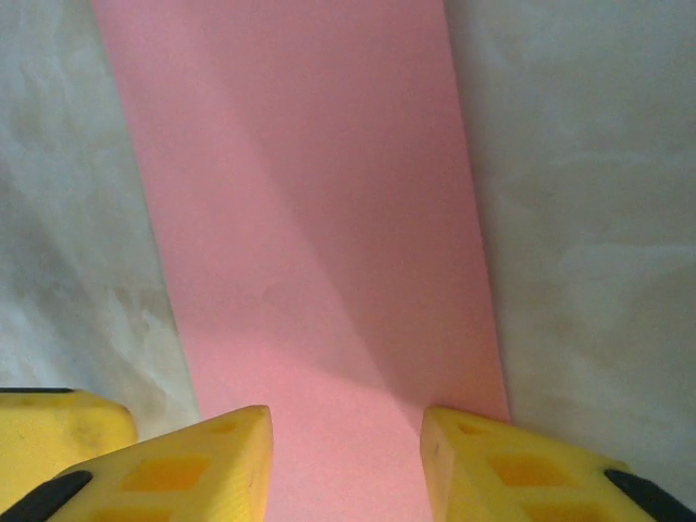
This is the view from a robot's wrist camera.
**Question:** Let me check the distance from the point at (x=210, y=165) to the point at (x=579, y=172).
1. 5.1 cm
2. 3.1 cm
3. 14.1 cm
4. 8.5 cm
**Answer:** 4.

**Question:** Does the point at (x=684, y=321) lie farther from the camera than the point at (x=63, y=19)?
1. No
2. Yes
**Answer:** 1.

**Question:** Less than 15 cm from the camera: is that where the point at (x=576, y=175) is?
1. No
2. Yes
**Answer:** 2.

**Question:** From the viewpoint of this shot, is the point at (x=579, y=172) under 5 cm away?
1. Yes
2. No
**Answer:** 2.

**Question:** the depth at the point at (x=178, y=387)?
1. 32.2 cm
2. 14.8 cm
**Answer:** 2.

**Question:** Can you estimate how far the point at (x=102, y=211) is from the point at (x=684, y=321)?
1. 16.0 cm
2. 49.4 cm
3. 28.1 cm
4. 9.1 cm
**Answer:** 1.

